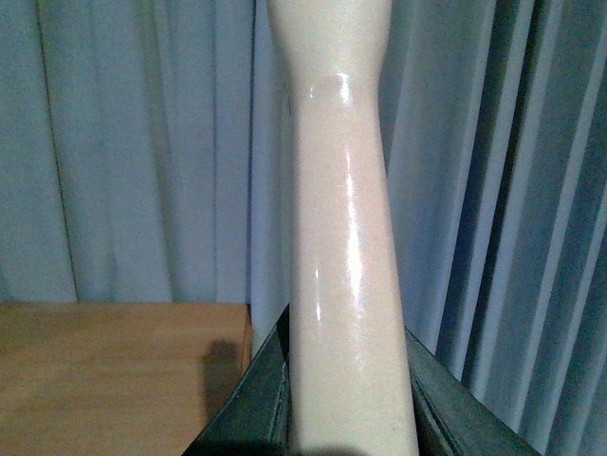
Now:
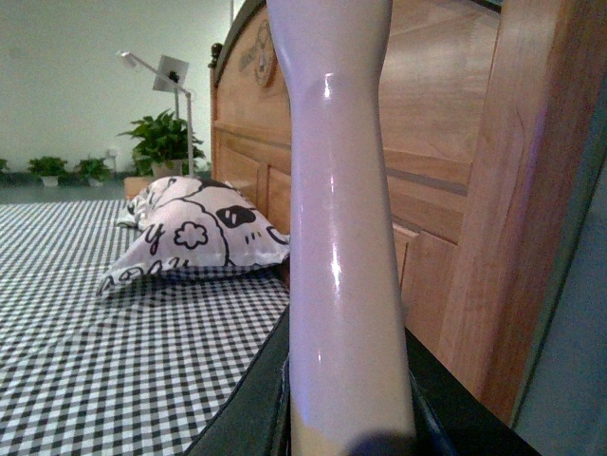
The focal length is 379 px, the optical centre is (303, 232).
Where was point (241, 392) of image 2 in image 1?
on the gripper
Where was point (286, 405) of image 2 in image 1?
on the gripper
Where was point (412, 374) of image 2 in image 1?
on the gripper
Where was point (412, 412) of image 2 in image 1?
on the gripper
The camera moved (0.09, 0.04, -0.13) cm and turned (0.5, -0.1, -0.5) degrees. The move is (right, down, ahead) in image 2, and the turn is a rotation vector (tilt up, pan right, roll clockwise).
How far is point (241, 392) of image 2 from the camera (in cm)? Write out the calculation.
In image 1: it moves with the camera, so can't triangulate
Depth ≈ 6.6 cm
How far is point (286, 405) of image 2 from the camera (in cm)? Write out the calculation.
In image 1: it moves with the camera, so can't triangulate
Depth ≈ 7.0 cm
